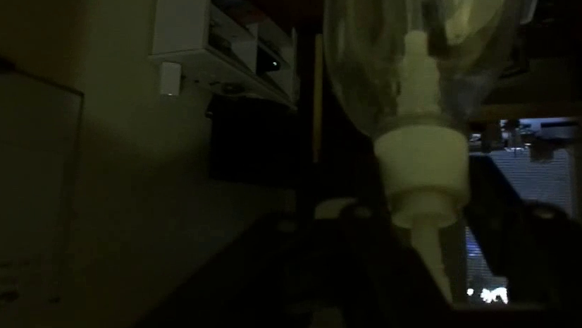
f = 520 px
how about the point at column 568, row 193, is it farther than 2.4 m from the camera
Yes.
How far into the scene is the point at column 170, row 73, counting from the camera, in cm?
283.5 cm.
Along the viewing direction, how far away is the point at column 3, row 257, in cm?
191.7 cm.
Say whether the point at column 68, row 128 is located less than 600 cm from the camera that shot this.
Yes.
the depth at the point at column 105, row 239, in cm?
241.0 cm.
